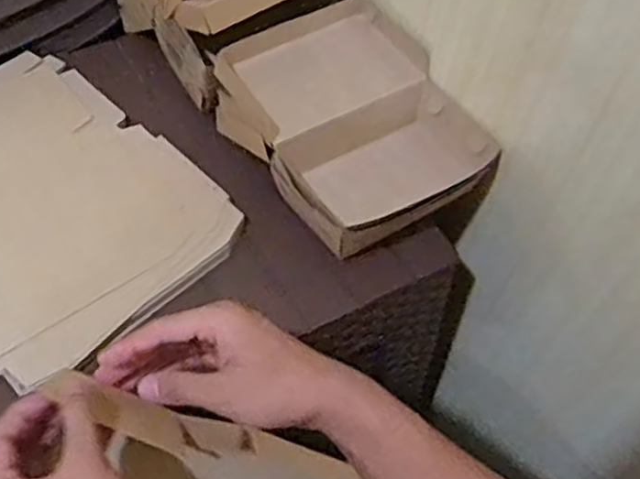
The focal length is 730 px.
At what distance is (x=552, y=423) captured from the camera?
797 millimetres

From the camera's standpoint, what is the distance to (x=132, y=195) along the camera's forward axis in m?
0.693

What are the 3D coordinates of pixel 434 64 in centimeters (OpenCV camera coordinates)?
(11.1, -17.2, 71.8)

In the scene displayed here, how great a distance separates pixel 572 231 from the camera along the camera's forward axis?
661 millimetres

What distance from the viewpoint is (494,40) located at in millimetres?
645

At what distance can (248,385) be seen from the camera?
46.7 centimetres

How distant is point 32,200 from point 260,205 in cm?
22.2

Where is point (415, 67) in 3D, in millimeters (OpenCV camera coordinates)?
(97, -175, 741)

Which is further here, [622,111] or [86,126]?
[86,126]

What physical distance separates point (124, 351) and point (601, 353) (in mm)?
440

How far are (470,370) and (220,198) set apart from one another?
392 mm

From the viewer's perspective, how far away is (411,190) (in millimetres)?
701

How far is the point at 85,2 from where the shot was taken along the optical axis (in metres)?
0.840

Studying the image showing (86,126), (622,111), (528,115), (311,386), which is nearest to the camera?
(311,386)

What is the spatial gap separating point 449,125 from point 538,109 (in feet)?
0.364

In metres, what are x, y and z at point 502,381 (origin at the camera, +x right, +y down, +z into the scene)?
(0.201, 0.157, 0.845)

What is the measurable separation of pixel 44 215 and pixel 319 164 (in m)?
0.270

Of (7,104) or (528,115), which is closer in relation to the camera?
(528,115)

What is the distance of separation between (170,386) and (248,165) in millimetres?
290

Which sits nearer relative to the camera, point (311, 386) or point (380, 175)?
point (311, 386)

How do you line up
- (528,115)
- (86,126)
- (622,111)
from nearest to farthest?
(622,111), (528,115), (86,126)

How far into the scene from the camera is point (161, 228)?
2.210 feet

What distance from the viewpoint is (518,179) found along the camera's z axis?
0.691m
